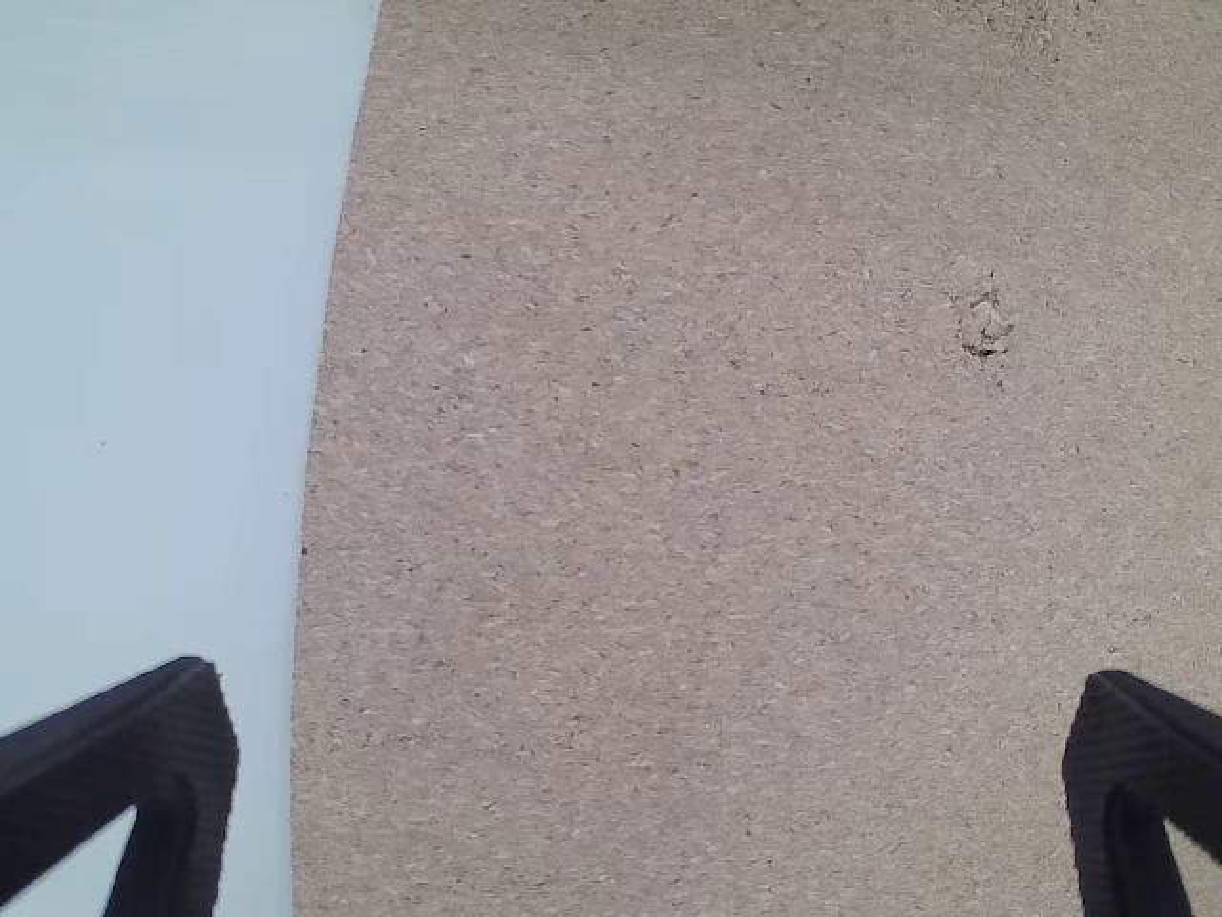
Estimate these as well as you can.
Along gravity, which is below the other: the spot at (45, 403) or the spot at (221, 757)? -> The spot at (45, 403).
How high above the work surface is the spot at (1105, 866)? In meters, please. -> Approx. 0.102 m.
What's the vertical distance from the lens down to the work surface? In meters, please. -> Approx. 0.183 m.
